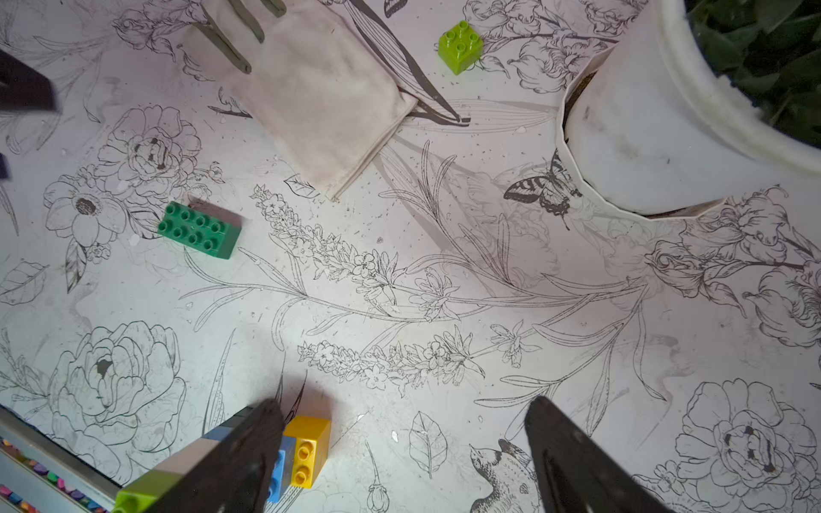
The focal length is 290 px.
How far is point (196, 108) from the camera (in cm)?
30.7
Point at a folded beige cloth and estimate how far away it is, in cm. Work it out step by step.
Position in the image: (319, 101)
Endpoints: (252, 115), (346, 25)
Size in pixels = √((346 - 252)² + (115 - 25)²) = 130 px
Real size ≈ 13.0 cm
Depth = focal length · real size / size in pixels = 290 · 13.0 / 130 = 29.0 cm
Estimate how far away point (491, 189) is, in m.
0.280
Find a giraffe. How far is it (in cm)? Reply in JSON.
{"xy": [306, 447], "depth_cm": 21.6}
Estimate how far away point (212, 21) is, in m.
0.311
